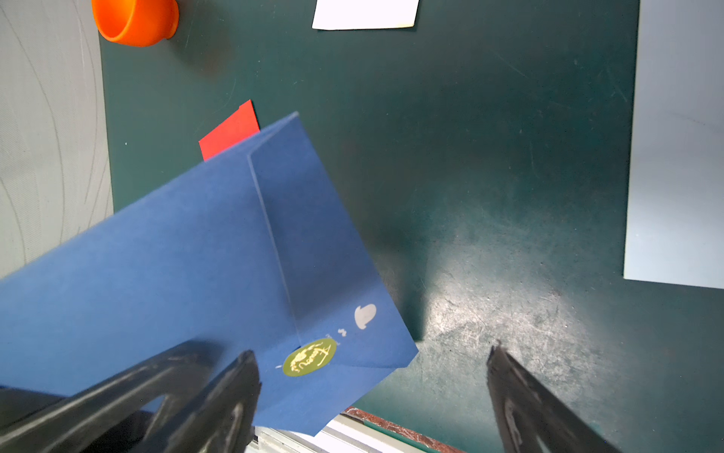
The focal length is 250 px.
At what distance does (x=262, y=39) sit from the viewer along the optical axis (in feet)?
0.959

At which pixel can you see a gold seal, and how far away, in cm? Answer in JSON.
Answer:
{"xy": [310, 358], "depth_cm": 14.1}

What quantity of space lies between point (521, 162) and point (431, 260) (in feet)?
0.332

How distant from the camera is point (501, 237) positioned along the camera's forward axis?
7.98 inches

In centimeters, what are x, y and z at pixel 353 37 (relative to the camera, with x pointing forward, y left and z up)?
(24.4, 1.4, 16.6)

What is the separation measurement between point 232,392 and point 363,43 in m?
0.266

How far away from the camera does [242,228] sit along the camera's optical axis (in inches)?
3.31

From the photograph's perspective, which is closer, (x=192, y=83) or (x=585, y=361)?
(x=585, y=361)

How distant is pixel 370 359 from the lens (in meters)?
0.182

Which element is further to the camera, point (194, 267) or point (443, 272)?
point (443, 272)

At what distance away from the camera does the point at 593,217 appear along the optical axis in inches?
6.99

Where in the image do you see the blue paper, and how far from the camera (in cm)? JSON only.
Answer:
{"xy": [176, 274], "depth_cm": 8.0}

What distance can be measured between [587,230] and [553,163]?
50 millimetres

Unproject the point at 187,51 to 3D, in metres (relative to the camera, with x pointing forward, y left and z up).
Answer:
(0.351, 0.250, 0.221)

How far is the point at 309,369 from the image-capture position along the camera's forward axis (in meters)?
0.147

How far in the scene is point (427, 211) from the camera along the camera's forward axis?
0.226 m

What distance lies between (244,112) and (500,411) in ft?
1.158

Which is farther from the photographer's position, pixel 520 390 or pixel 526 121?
pixel 526 121

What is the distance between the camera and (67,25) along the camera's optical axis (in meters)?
0.423
